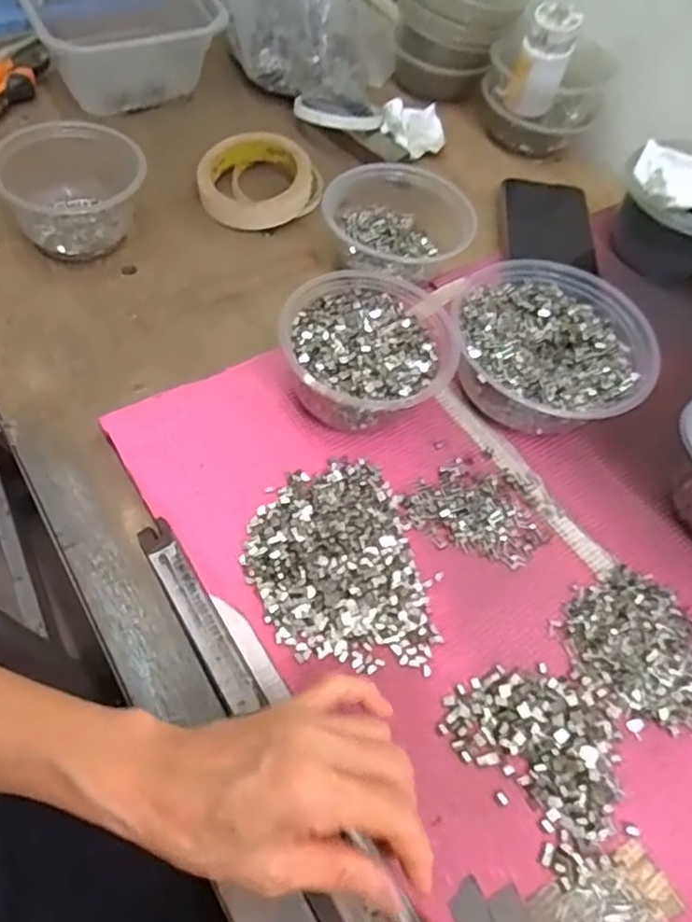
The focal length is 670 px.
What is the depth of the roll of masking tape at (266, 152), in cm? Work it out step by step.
Edges: (196, 181), (314, 181)
Real size ≈ 10.5 cm
Size in pixels = 314 − 196 = 118 px
Depth = focal length × real size / size in pixels = 670 × 10.5 / 118 = 59.6 cm
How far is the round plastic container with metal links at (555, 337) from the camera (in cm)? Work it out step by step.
Edges: (460, 353), (660, 351)
Real size ≈ 14.3 cm
Size in pixels = √((660 − 460)² + (353 − 351)²) = 200 px
Depth = focal length × real size / size in pixels = 670 × 14.3 / 200 = 47.9 cm
